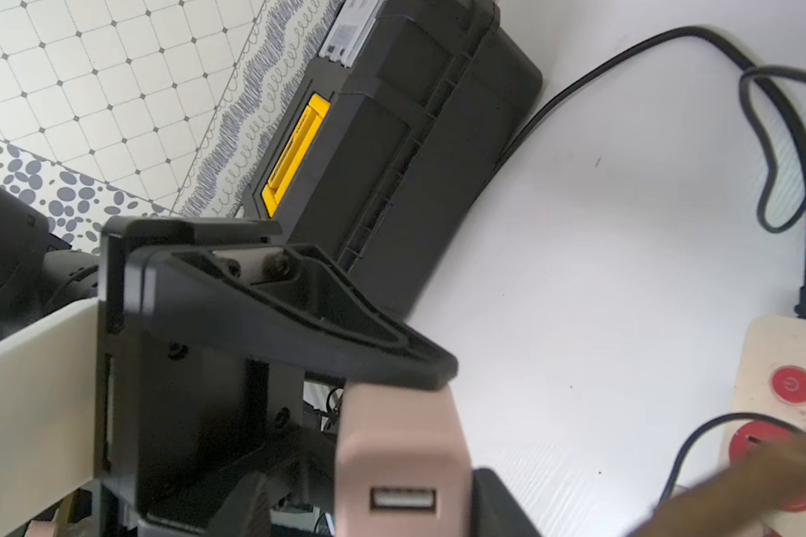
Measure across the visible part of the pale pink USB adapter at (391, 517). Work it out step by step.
Physical span: about 2.5 cm
Edges: (335, 516), (469, 519)
Span in pixels = sqrt((469 - 335)^2 + (519 - 516)^2) = 134 px
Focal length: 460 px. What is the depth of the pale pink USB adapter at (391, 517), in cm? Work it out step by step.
Depth = focal length * physical span / span in pixels = 460 * 2.5 / 134 = 8.6 cm
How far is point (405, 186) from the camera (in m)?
0.455
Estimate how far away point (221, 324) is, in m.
0.127
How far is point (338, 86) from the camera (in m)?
0.441
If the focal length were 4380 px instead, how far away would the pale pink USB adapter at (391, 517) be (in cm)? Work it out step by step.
Depth = focal length * physical span / span in pixels = 4380 * 2.5 / 134 = 81.7 cm
